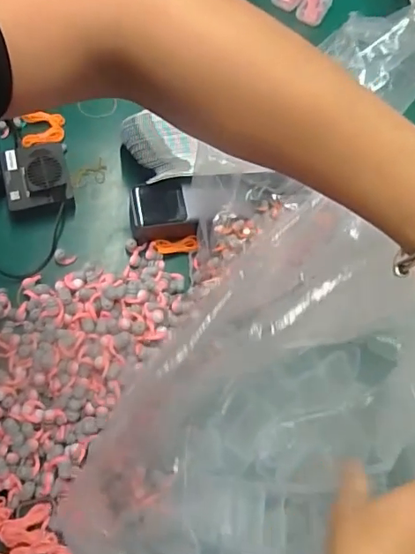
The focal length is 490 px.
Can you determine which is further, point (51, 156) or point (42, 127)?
point (42, 127)

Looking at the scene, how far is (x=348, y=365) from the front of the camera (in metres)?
0.543

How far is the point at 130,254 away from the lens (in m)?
0.554

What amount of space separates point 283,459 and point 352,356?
0.486ft

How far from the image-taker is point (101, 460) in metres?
0.466

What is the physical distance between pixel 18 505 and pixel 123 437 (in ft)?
0.371

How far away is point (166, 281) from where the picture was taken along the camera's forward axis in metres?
0.527

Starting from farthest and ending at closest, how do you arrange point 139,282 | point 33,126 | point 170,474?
point 33,126
point 139,282
point 170,474

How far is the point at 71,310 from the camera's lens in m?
0.500

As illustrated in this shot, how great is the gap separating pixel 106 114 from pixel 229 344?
0.329m

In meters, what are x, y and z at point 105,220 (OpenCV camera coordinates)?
(-0.124, -0.067, 0.574)

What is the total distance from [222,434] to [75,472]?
0.467 feet

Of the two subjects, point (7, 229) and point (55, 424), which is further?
point (7, 229)

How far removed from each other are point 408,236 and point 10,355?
0.391 meters

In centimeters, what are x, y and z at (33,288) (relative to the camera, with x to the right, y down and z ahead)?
(-19.0, 1.2, 51.3)

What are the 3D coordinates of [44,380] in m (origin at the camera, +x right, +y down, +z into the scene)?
(-0.162, 0.102, 0.475)

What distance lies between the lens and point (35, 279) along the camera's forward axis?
0.520 meters

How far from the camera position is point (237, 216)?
1.741 ft

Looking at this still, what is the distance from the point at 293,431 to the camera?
1.564ft

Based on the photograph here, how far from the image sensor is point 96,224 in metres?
0.571

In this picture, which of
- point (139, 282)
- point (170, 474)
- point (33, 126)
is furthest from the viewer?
point (33, 126)

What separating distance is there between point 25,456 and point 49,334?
0.381ft

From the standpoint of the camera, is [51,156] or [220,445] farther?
[51,156]
